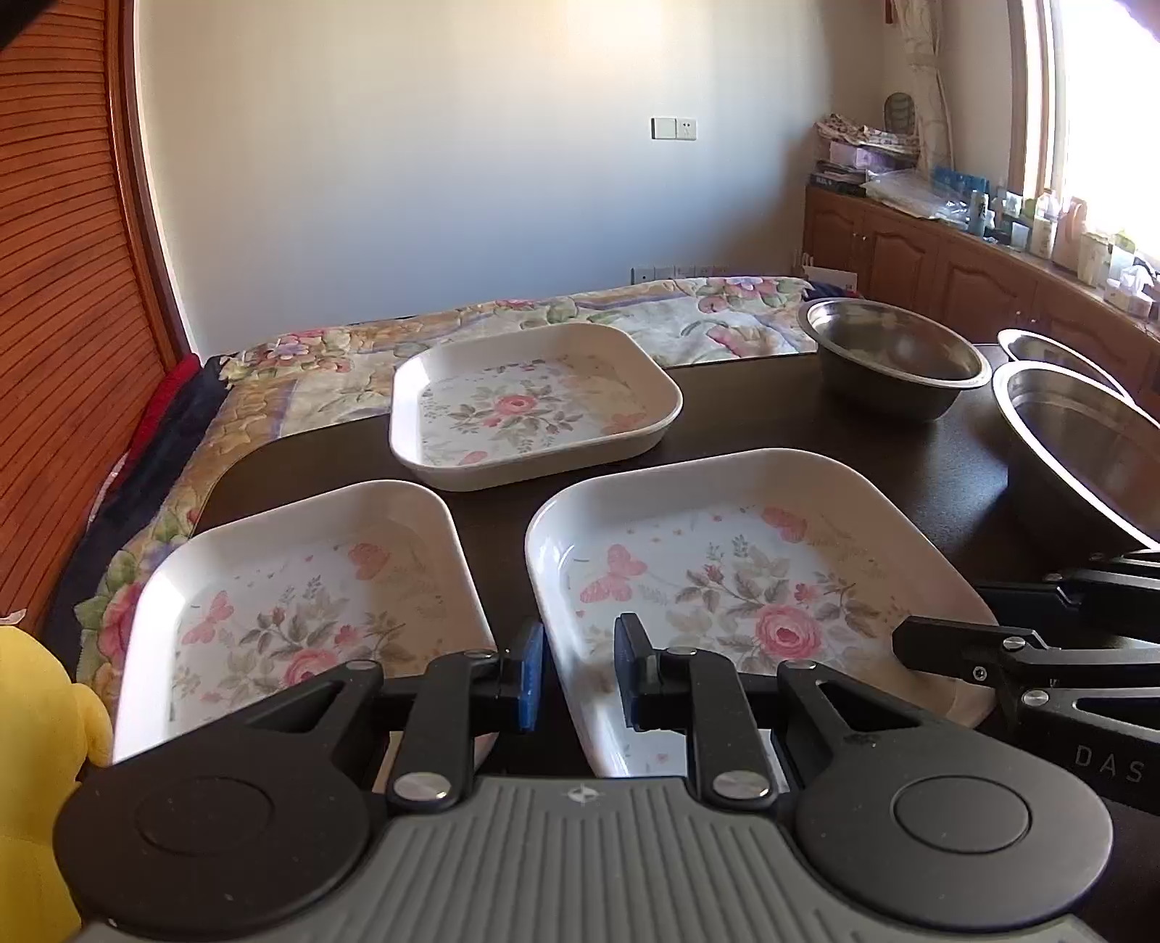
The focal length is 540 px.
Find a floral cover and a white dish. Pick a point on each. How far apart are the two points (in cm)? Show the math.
Floral cover: pixel (299, 381), depth: about 91.6 cm
White dish: pixel (562, 397), depth: about 30.8 cm
Gap across the image: about 56.7 cm
Depth gap = 91.6 - 30.8 = 60.8 cm
Total distance = sqrt(gap across the image^2 + depth gap^2) = sqrt(56.7^2 + 60.8^2) = 83.1 cm
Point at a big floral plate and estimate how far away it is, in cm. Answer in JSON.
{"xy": [763, 558], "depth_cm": 20.1}
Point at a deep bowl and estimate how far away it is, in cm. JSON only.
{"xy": [924, 365], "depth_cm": 29.9}
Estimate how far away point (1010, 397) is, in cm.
20.8
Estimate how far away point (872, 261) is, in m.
1.595
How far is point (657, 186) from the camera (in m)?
1.739
